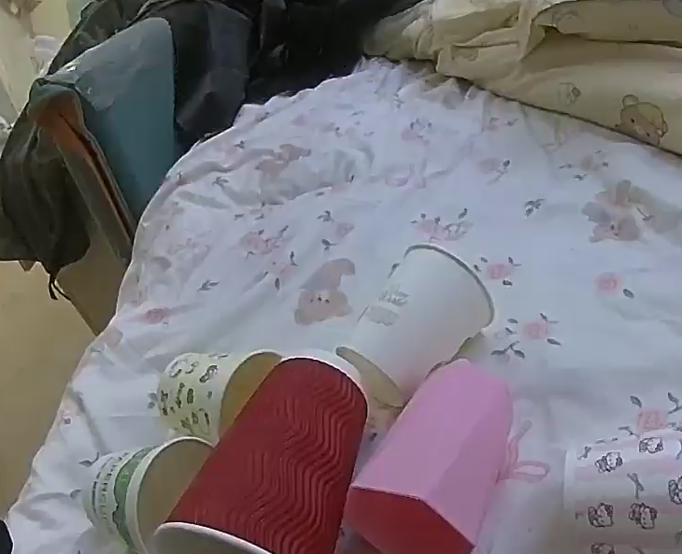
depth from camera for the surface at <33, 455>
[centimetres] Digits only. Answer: 119.2
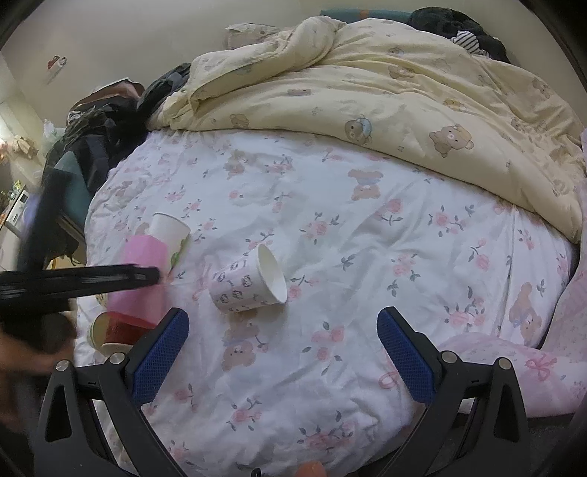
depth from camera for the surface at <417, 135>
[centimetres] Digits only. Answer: 28.7
